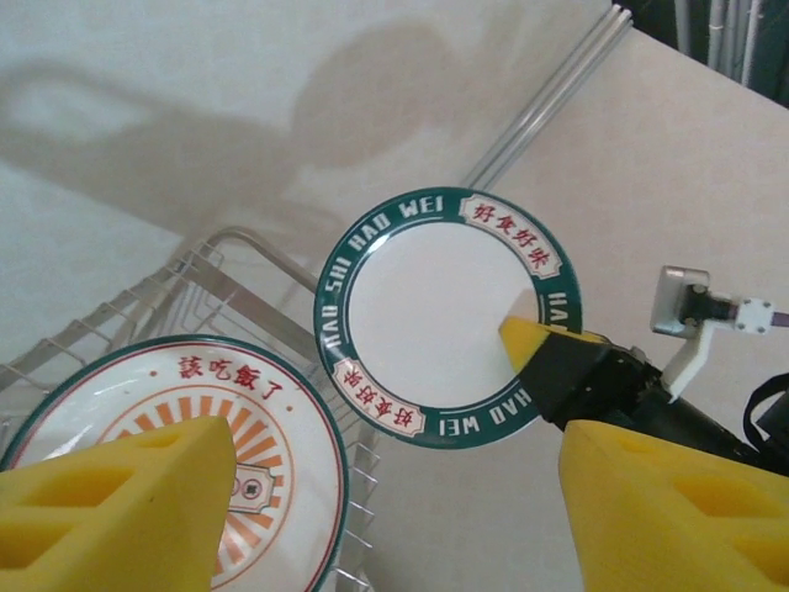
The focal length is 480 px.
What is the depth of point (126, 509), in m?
0.061
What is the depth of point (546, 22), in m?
0.670
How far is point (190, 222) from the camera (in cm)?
56.0
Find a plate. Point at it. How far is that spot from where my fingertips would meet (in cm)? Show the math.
Where the fingertips would meet: at (397, 444), depth ≈ 9.5 cm
Plate: at (421, 284), depth ≈ 33.7 cm
Ahead = object depth - fingertip depth = 33.7 - 9.5 = 24.2 cm
Right of the fingertips ≈ 1.9 cm
Down from the fingertips ≈ -3.6 cm
Total distance = √(ahead² + right² + down²) = √(24.2² + 1.9² + (-3.6)²) = 24.5 cm
